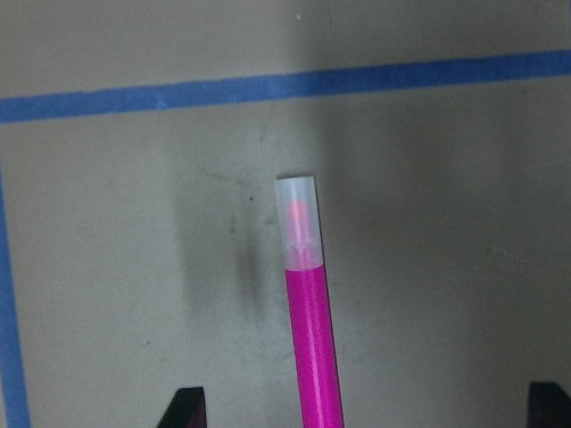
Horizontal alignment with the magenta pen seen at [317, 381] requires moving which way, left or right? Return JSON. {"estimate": "left"}
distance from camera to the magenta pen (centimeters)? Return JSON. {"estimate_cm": 20.7}
